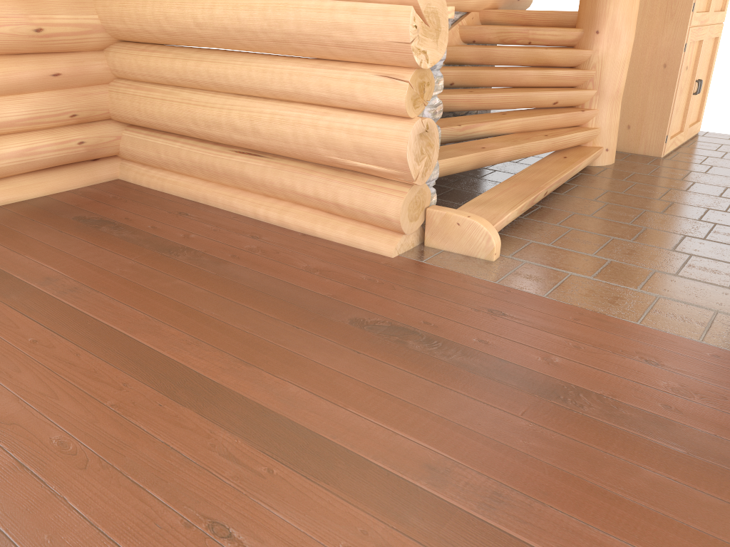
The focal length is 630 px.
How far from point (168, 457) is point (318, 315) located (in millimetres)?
1226

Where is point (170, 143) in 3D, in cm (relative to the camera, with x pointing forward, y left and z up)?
(533, 164, 110)

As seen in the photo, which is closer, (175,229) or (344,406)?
(344,406)

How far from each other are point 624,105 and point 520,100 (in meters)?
1.70

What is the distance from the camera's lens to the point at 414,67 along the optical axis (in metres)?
3.73

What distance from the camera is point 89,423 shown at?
2489mm

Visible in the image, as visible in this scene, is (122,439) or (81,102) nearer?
(122,439)

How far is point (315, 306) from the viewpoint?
136 inches

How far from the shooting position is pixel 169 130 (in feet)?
17.2

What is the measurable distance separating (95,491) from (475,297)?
7.20 ft

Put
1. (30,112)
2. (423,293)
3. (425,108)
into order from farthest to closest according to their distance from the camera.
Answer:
(30,112)
(425,108)
(423,293)

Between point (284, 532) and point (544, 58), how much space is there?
5470mm

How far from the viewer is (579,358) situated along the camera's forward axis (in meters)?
2.99

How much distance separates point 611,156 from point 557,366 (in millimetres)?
4257

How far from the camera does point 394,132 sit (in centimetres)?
381

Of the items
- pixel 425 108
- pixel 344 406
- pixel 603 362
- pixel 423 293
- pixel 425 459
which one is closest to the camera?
pixel 425 459

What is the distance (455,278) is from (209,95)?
8.10 ft

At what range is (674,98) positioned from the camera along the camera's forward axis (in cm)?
660

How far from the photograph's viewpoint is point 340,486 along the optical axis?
2186 millimetres

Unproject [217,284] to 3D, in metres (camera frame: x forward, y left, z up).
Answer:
(3.70, 0.87, -0.06)

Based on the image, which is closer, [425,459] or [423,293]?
[425,459]

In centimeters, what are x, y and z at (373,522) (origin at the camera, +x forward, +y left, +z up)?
(204, -3, -80)

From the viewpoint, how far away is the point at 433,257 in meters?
4.13
